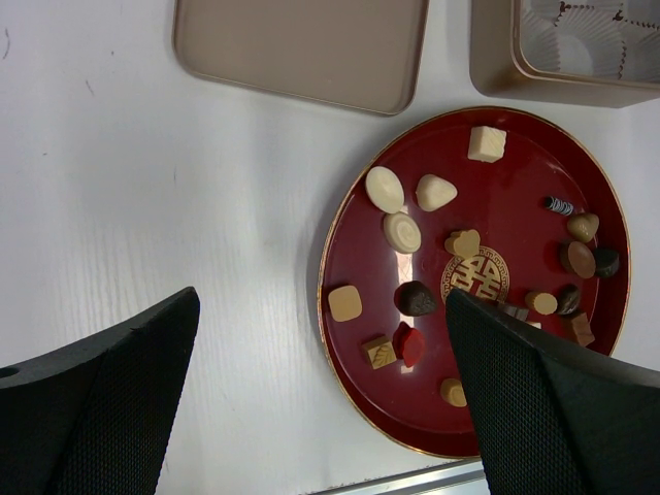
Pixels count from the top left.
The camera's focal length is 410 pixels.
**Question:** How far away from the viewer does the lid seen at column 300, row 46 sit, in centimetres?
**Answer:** 30.7

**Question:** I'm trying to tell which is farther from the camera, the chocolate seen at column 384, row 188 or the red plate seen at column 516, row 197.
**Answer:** red plate

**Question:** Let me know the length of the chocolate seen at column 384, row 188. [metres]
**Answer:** 0.040

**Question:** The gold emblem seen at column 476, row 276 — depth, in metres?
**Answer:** 0.361

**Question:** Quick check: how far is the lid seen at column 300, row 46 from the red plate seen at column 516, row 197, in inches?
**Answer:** 8.9

